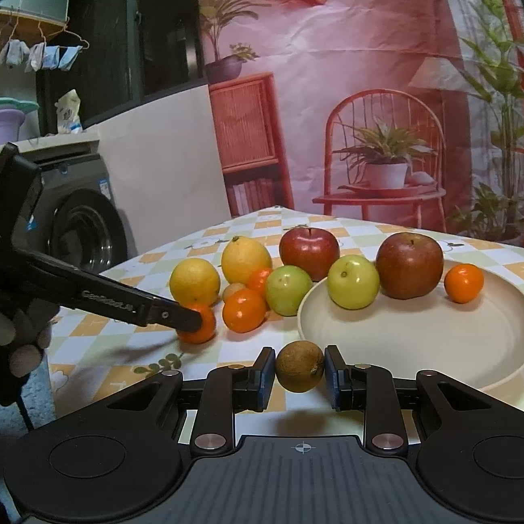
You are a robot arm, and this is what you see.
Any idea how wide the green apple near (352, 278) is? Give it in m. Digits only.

0.046

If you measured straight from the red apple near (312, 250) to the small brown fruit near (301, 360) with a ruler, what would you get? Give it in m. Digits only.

0.188

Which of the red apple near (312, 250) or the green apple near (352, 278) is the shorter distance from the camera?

green apple

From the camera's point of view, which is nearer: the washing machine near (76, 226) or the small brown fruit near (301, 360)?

small brown fruit

